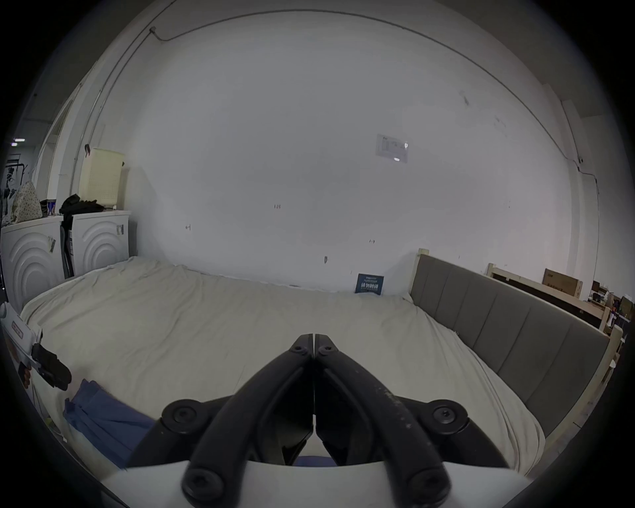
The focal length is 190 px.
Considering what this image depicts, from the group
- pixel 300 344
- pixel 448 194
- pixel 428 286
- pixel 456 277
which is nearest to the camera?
pixel 300 344

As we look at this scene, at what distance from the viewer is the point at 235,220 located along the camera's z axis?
1.110 m

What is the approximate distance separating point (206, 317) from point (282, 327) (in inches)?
11.32

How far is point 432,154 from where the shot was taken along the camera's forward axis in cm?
104.7

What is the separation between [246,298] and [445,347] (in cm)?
87.1

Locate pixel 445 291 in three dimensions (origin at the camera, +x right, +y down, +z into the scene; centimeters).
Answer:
(60.9, 17.6, 74.7)

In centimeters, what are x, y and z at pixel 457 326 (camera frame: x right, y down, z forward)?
(58.1, 30.0, 60.2)

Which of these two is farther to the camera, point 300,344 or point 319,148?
point 319,148

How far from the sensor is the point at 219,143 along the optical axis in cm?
101.2

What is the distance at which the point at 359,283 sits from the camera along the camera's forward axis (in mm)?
1191

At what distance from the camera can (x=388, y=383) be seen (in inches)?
16.25

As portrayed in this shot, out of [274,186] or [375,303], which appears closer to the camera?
[375,303]

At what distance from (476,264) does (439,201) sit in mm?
647

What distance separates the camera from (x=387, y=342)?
1.995 ft

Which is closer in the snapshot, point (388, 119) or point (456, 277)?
point (456, 277)

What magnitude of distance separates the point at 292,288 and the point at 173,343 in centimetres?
73.8

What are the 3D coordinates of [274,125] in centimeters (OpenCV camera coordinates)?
(-27.9, -83.3, 100.4)

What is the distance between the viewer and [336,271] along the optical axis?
1176 millimetres

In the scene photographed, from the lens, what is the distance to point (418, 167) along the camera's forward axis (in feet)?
3.499

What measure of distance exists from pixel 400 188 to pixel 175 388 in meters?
1.400

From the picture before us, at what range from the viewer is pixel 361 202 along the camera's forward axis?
3.637 feet

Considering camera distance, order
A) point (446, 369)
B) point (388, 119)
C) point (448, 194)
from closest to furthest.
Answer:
point (446, 369) < point (388, 119) < point (448, 194)

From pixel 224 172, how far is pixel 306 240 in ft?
2.319
